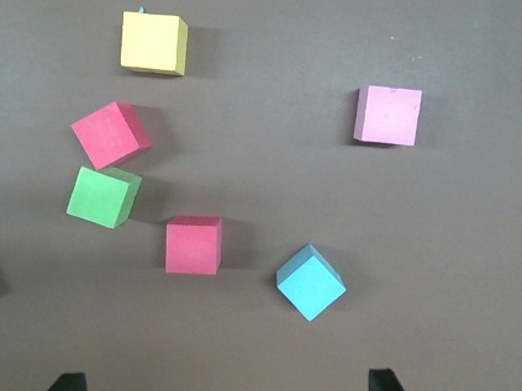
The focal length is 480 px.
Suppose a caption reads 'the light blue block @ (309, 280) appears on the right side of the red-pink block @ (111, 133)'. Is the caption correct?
yes
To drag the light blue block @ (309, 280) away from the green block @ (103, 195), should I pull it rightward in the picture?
yes
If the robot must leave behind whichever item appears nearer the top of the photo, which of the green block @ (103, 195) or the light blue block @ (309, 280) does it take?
the light blue block
